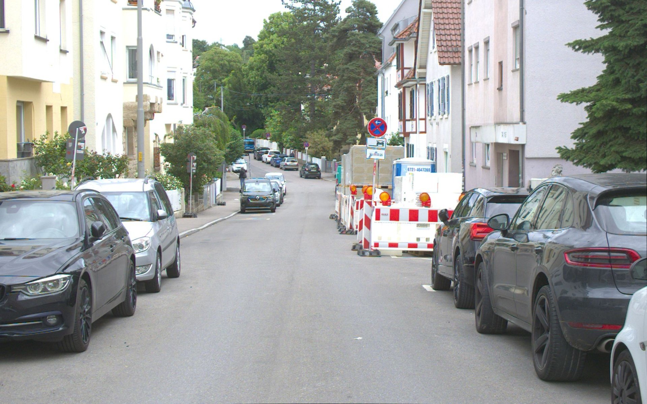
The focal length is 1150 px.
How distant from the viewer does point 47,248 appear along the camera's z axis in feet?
34.5

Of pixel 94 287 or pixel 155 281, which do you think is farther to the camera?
pixel 155 281

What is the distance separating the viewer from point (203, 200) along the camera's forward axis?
182 ft

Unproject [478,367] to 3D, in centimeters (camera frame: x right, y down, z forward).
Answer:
(131, 141, 963)

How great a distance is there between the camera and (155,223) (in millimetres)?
16198

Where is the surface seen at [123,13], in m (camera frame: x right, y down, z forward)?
(-7.73, -7.17, 45.15)

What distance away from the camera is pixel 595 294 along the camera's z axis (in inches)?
325

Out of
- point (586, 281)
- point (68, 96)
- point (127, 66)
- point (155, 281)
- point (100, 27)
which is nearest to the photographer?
point (586, 281)

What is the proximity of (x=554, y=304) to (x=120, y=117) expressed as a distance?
37.6 m

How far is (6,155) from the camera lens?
2977 centimetres

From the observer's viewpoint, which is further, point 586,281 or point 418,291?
point 418,291

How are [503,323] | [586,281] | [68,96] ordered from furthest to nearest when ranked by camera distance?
1. [68,96]
2. [503,323]
3. [586,281]

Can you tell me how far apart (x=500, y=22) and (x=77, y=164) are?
13.7 m

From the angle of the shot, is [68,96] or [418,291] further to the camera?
[68,96]

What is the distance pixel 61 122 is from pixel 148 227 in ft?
65.7

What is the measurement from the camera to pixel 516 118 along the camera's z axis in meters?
33.4

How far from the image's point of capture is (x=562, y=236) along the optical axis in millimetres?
9273

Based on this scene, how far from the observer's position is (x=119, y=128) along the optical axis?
148ft

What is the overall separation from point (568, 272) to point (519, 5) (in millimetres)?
25320

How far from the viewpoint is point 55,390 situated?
337 inches

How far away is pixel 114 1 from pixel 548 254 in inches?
1419

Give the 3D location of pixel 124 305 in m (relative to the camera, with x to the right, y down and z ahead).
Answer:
(-2.06, 1.11, 12.06)

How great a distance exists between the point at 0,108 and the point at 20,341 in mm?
21234
